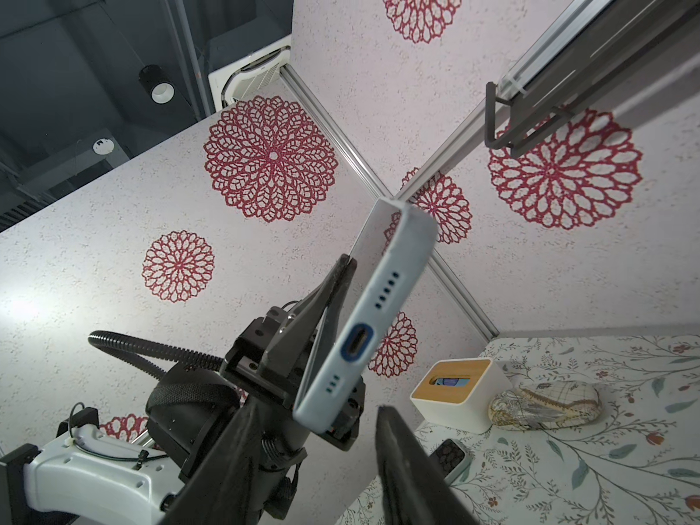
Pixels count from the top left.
Q1. Report the depth value at the phone case seen at 383,291.
A1. 8.0 cm

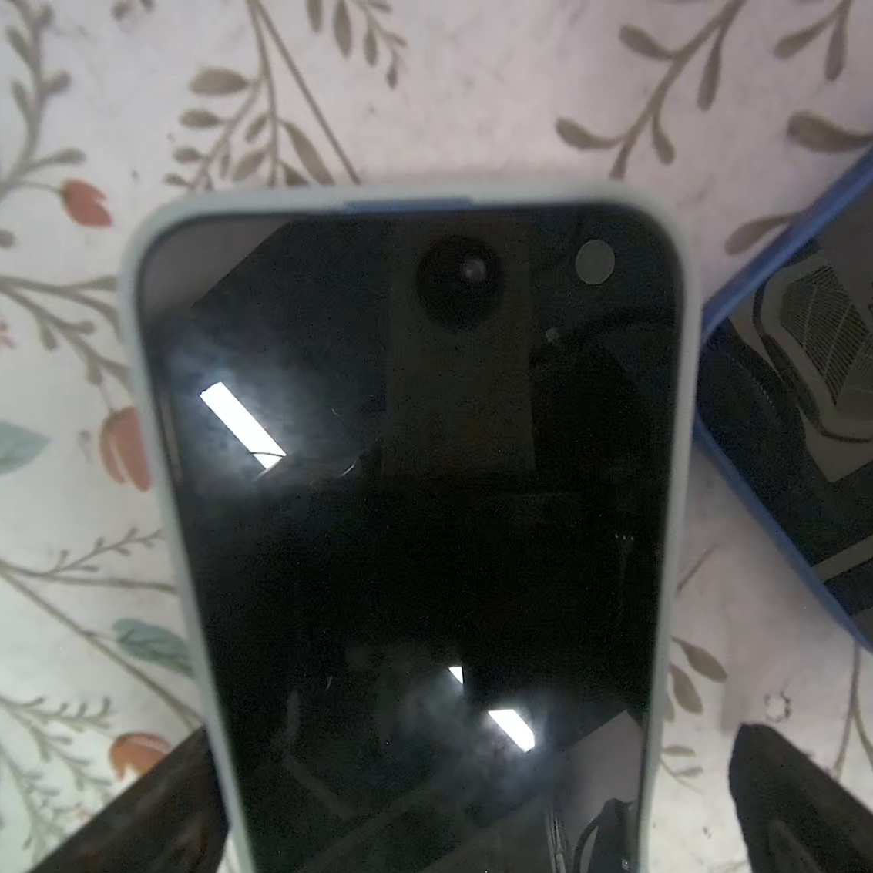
Q2. Report the depth value at the cased phone seen at 414,521.
A2. 7.6 cm

